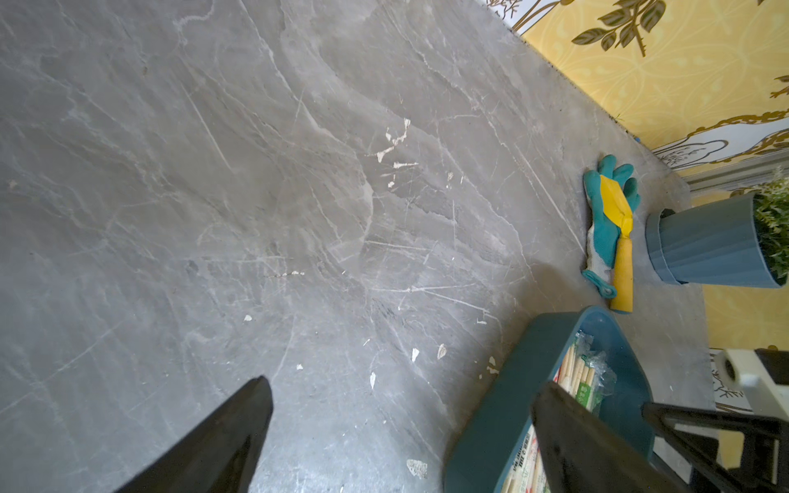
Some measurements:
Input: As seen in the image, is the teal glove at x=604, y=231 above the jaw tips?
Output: Yes.
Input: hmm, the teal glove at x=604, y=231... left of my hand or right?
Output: Right, no doubt.
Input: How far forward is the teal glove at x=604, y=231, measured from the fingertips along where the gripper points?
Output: The teal glove at x=604, y=231 is 301 millimeters ahead.
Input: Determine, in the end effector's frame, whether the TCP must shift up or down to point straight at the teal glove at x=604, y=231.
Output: Go down.
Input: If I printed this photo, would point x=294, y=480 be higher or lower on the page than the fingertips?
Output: In the photo, point x=294, y=480 appears lower than the fingertips.
